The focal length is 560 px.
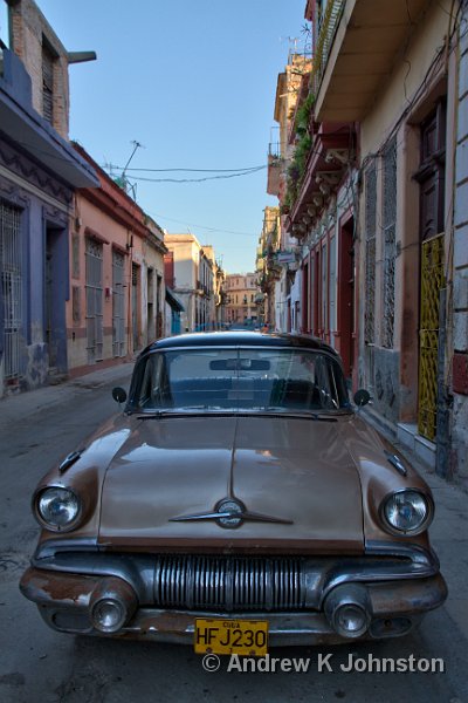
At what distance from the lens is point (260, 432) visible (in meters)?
2.99

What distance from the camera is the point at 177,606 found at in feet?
7.50

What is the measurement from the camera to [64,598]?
7.48 feet

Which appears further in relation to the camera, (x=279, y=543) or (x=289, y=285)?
(x=289, y=285)

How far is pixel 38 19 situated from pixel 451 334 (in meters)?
11.7

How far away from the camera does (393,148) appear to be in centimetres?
776

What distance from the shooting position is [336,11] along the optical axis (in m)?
8.41

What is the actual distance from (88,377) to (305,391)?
12.6m

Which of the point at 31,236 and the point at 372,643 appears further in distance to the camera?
the point at 31,236

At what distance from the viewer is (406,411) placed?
7199 millimetres

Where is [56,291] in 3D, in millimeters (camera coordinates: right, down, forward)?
(-4534, -1541, 14406)

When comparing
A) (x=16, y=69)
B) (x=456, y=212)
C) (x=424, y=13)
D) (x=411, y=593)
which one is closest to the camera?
(x=411, y=593)

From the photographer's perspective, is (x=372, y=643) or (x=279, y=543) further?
(x=372, y=643)

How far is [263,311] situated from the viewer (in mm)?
69062

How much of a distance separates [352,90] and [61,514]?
324 inches

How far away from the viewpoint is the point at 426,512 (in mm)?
2398

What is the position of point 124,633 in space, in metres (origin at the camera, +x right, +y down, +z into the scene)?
(-0.44, 1.12, 2.25)

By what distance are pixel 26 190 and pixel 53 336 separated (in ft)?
12.8

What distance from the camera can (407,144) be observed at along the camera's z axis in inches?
278

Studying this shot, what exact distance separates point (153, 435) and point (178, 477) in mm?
599

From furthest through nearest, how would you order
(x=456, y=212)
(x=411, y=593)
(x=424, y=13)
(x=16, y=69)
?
1. (x=16, y=69)
2. (x=424, y=13)
3. (x=456, y=212)
4. (x=411, y=593)

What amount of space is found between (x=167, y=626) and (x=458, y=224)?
14.3 feet

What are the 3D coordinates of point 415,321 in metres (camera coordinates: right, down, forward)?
(2.32, -0.38, 7.17)
